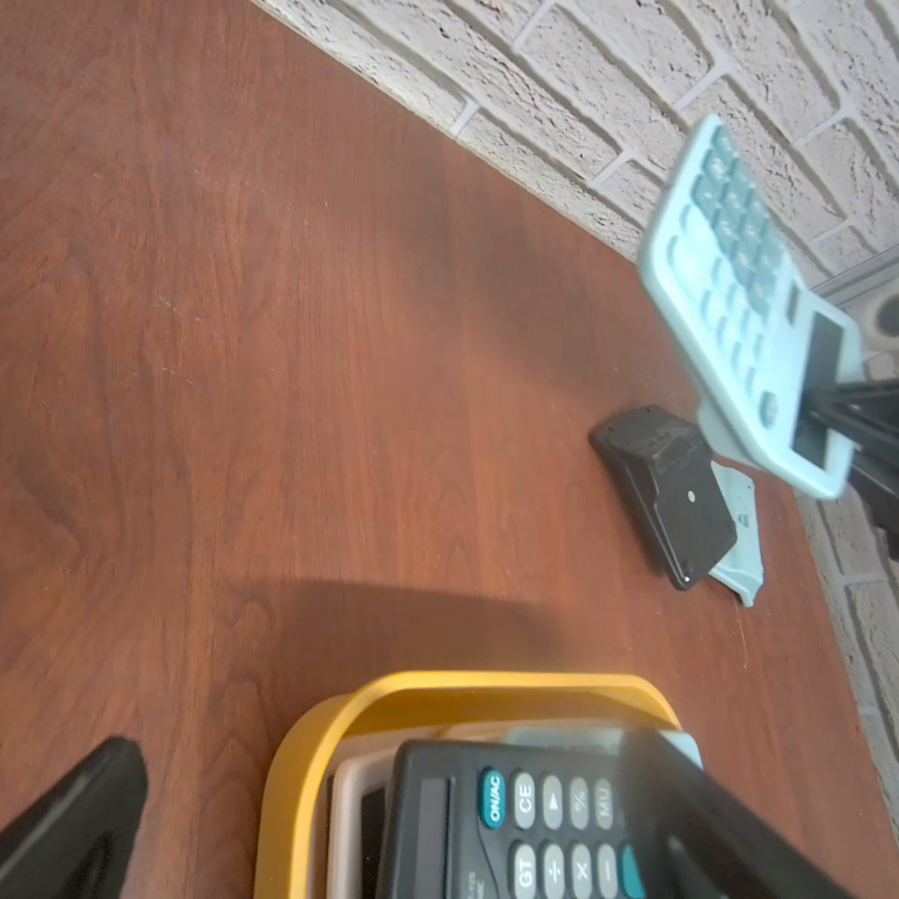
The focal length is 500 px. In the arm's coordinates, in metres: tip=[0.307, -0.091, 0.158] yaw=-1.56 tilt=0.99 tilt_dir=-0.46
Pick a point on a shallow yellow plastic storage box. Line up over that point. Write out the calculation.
Shallow yellow plastic storage box: at (288, 797)
Where the gripper would land: (181, 709)
Gap right in the image ~ 0.028 m
Gap up in the image ~ -0.025 m
Image right, in the arm's axes = (cos(yaw), sin(yaw)) = (cos(-1.56), sin(-1.56)) = (0.011, -1.000)
Image up, in the arm's axes = (-sin(yaw), cos(yaw)) = (1.000, 0.011)
Move = gap right * image right + gap up * image up = 0.028 * (0.011, -1.000) + (-0.025) * (1.000, 0.011) = (-0.025, -0.028) m
New position = tip + move = (0.307, -0.091) + (-0.025, -0.028) = (0.282, -0.119) m
Distance to move = sqrt((-0.025)**2 + (-0.028)**2) = 0.038 m
Lined up to begin with (within 0.02 m)? 0.038 >= 0.02, so no
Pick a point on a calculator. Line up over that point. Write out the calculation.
Calculator: at (509, 819)
Where the gripper would land: (181, 709)
Gap right in the image ~ 0.095 m
Gap up in the image ~ -0.033 m
Image right, in the arm's axes = (cos(yaw), sin(yaw)) = (cos(-1.56), sin(-1.56)) = (0.011, -1.000)
Image up, in the arm's axes = (-sin(yaw), cos(yaw)) = (1.000, 0.011)
Move = gap right * image right + gap up * image up = 0.095 * (0.011, -1.000) + (-0.033) * (1.000, 0.011) = (-0.032, -0.095) m
New position = tip + move = (0.307, -0.091) + (-0.032, -0.095) = (0.275, -0.186) m
Distance to move = sqrt((-0.032)**2 + (-0.095)**2) = 0.100 m
Lined up to begin with (within 0.02 m)? 0.100 >= 0.02, so no
